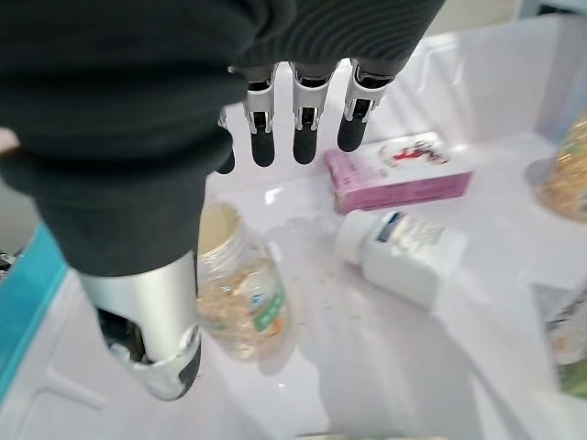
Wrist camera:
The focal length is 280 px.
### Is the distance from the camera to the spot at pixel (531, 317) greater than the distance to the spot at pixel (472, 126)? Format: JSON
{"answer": false}

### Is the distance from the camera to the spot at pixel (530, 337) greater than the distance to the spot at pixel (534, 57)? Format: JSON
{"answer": false}

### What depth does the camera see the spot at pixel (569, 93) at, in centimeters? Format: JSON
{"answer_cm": 23.6}

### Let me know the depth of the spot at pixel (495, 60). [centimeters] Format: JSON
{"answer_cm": 23.6}

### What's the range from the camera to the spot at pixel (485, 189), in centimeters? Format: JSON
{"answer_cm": 24.0}

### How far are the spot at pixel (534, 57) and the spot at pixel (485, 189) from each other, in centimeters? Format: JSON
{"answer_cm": 11.6}

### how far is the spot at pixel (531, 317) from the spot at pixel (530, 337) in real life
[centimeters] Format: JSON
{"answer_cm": 1.4}

